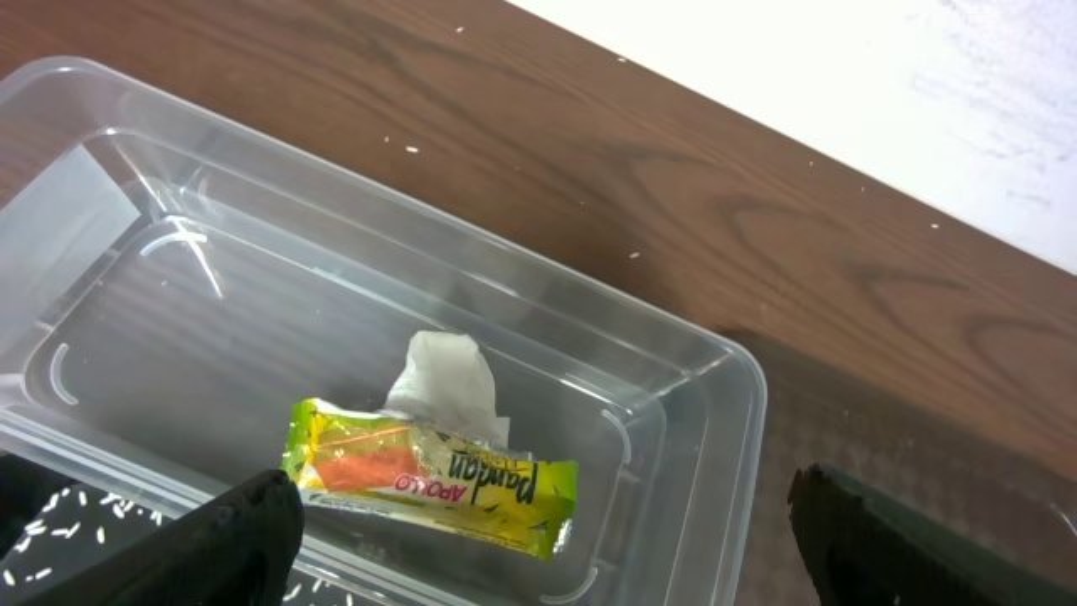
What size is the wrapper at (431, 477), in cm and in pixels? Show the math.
Real size ≈ 13.6 cm
Edges: (287, 444), (572, 511)
Size in pixels = √((572 − 287)² + (511 − 444)²) = 293 px
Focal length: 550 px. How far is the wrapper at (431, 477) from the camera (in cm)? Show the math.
Distance = focal length × real size / size in pixels = 550 × 13.6 / 293 = 25.5 cm
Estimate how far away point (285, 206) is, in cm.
26.2
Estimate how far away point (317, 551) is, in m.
0.26
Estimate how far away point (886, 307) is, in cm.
39.4
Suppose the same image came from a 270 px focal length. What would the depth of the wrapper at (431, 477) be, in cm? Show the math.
Distance = focal length × real size / size in pixels = 270 × 13.6 / 293 = 12.5 cm
